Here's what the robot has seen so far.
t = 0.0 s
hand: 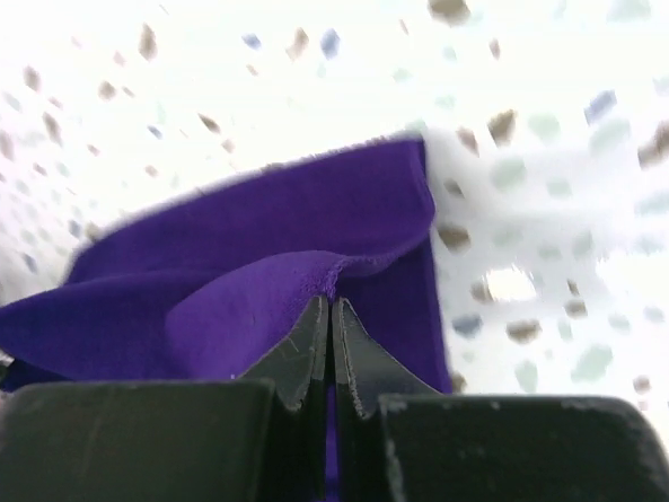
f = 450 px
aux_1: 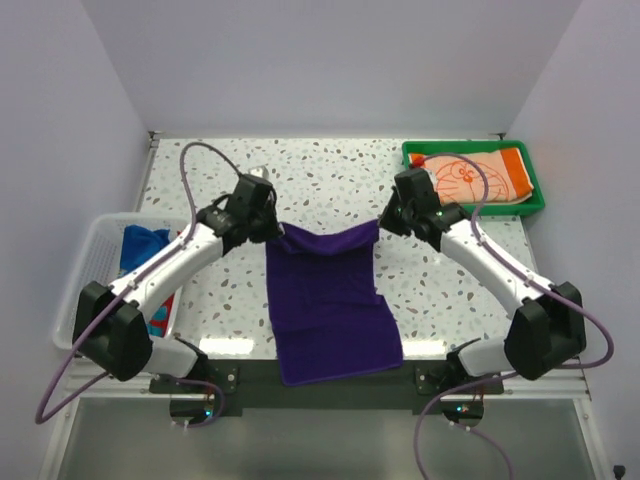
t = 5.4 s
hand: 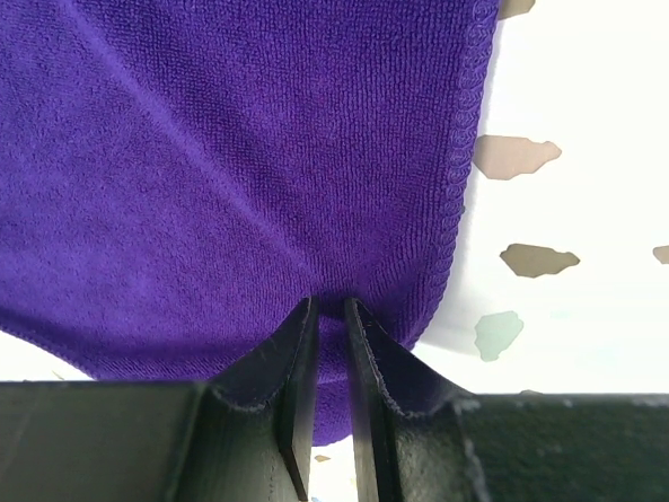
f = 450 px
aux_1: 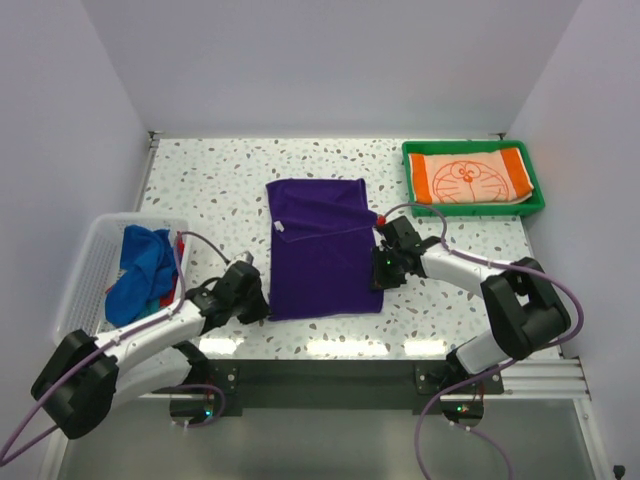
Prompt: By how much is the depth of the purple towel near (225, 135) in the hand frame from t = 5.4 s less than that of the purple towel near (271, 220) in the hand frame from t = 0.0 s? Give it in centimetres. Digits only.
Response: 16.4

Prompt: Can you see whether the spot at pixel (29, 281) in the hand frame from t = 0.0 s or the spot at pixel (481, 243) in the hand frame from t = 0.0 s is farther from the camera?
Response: spot at pixel (29, 281) in the hand frame from t = 0.0 s

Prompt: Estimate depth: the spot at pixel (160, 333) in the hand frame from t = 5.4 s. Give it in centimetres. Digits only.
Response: 19.8

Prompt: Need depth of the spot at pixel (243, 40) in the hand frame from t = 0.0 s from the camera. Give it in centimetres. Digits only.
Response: 29.4

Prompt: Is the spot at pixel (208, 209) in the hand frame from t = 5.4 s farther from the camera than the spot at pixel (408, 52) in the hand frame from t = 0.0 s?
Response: Nope.

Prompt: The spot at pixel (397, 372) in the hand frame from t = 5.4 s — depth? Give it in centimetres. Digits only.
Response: 8.3

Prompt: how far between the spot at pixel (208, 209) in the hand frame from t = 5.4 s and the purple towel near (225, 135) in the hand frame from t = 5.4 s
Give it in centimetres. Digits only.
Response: 2.9

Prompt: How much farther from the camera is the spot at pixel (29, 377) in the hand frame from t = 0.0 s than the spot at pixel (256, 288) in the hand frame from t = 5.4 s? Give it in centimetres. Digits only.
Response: 10.6

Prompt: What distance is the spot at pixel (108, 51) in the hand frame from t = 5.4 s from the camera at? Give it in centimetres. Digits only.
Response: 13.0

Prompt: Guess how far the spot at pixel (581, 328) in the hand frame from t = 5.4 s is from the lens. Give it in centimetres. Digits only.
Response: 12.7

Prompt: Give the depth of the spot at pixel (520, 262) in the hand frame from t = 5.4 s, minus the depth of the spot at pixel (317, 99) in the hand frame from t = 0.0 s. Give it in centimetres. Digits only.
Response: -15.9

